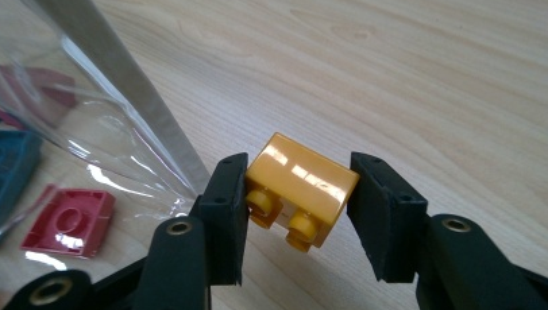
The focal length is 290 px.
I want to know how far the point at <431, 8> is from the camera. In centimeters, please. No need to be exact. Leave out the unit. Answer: 23
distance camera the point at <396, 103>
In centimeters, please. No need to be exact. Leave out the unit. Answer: 19
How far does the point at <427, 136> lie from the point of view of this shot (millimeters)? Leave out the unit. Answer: 172
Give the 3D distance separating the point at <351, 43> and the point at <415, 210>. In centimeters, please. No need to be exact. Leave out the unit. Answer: 18
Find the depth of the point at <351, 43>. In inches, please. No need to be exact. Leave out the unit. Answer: 8
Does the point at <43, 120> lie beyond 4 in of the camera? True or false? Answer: true
